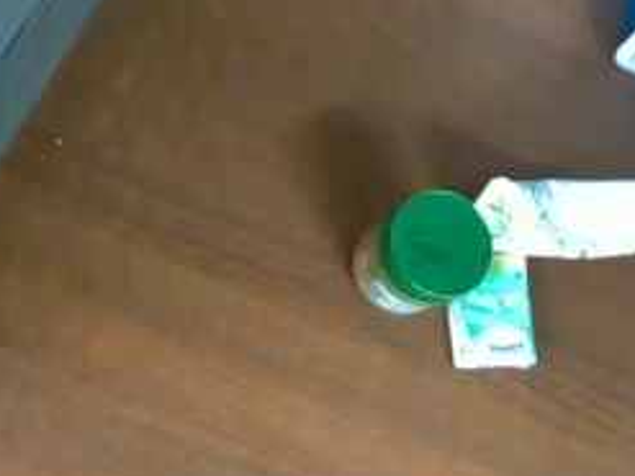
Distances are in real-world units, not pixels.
<question>What's the as-the-crow-flies distance from the spot at (x=428, y=299) to the spot at (x=299, y=387)?</question>
<answer>10.6 cm</answer>
<question>Which object, the spot at (x=497, y=81) or the spot at (x=422, y=196), has more distance to the camera?</question>
<answer>The spot at (x=497, y=81)</answer>
<question>Which of the spot at (x=299, y=387) and the spot at (x=602, y=88) is at the front, depth-wise?</question>
<answer>The spot at (x=299, y=387)</answer>
<question>How far into the scene is the spot at (x=158, y=96), counting from the camera?</question>
<answer>57.0 cm</answer>
<question>What distance is the spot at (x=358, y=387) from the camera at?</question>
<answer>55.9 cm</answer>
<question>So how far away from us is the spot at (x=428, y=299) in this picture?</question>
<answer>50.8 cm</answer>
